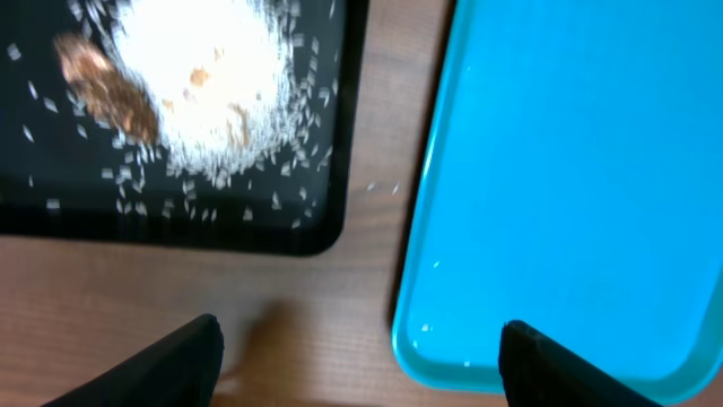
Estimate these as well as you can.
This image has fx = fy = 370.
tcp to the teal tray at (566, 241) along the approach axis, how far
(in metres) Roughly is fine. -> About 0.18m along the axis.
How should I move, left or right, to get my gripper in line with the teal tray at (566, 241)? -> Right, I think.
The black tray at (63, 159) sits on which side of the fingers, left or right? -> From what I can see, left.
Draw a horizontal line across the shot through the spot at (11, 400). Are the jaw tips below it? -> No.
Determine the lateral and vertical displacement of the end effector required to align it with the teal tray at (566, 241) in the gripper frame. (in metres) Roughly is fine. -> Shift 0.17m right and 0.08m down.
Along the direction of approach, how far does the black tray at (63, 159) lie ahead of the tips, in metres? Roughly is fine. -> Around 0.15m forward.
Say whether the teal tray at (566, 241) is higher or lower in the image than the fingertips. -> In the image, the teal tray at (566, 241) appears higher than the fingertips.
